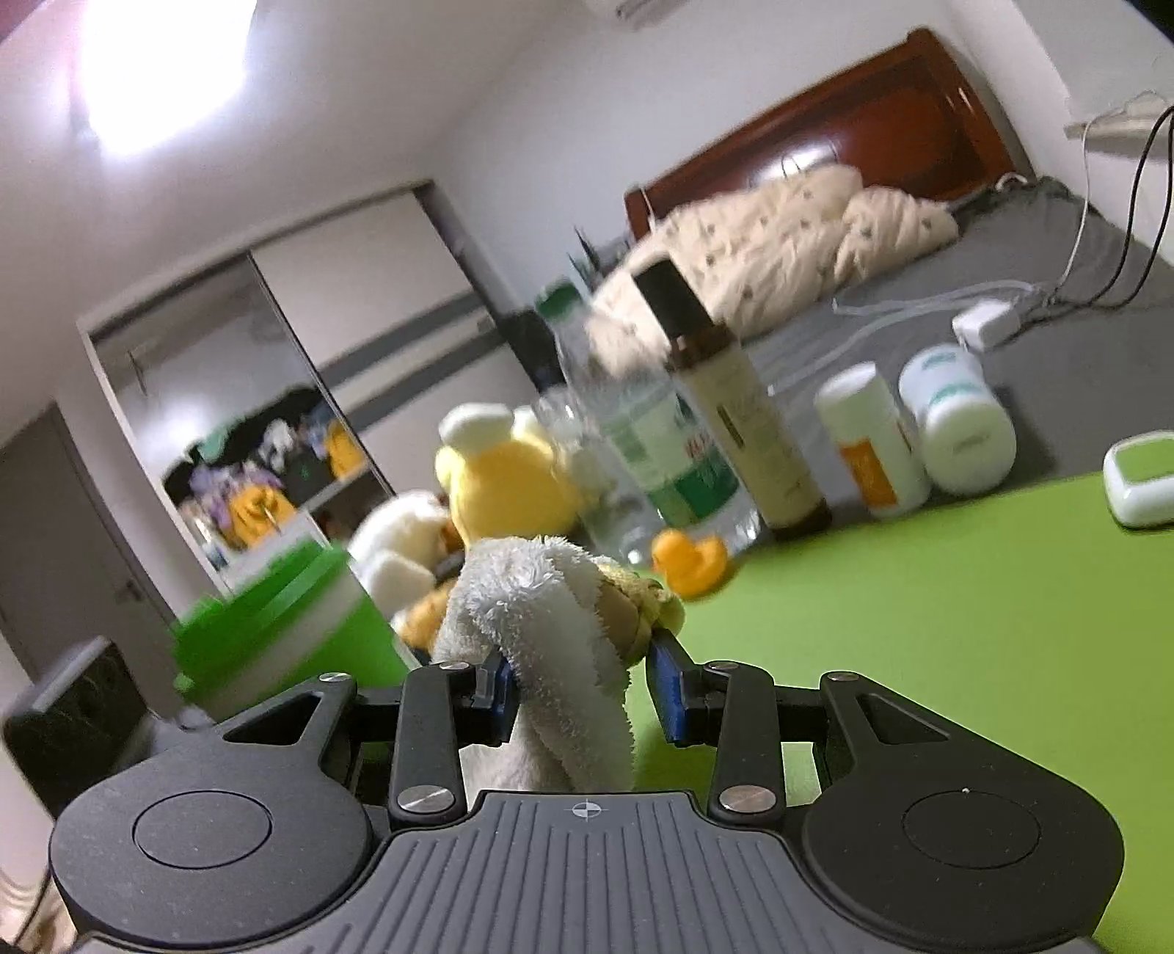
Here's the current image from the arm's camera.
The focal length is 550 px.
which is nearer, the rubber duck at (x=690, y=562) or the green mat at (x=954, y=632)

The green mat, by the look of it.

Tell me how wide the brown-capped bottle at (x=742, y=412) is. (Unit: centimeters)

About 4.3cm, judging by the image.

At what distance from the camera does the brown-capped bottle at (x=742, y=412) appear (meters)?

Somewhere near 0.309m.

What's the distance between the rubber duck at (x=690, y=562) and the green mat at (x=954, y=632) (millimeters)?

180mm

